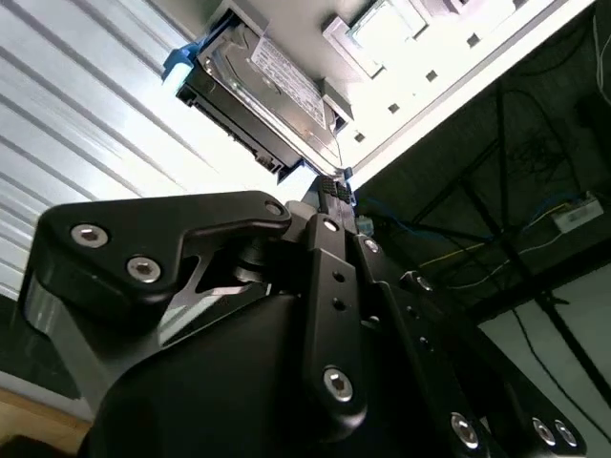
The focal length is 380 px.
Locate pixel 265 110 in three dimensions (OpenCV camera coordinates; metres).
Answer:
(-0.019, -0.057, 0.185)

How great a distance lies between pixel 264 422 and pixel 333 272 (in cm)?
4.2

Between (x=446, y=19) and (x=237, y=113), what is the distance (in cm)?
20.3

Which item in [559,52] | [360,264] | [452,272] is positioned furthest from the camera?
[452,272]

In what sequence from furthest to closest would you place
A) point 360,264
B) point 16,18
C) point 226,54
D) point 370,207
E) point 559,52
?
point 370,207, point 559,52, point 16,18, point 226,54, point 360,264

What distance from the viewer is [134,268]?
71mm

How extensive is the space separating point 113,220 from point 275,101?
13.9 centimetres

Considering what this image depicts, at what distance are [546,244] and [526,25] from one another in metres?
1.427

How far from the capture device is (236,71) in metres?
0.185

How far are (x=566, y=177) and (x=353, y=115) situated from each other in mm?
1307

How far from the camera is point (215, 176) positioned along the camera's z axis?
14.85 inches

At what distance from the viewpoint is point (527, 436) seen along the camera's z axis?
0.079m

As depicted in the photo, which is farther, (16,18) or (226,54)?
(16,18)

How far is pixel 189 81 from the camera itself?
0.561 feet

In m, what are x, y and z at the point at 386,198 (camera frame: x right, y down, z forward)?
(0.292, -0.101, 1.352)

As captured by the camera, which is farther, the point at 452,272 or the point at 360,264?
the point at 452,272

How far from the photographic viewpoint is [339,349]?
7.2 cm

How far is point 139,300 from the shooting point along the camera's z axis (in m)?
0.067

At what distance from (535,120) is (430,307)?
4.369 feet

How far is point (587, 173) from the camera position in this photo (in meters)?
1.296

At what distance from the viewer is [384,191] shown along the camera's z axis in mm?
1334

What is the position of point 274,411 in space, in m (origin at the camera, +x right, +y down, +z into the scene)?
(-0.005, 0.031, 0.064)

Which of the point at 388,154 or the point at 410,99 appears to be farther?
the point at 388,154
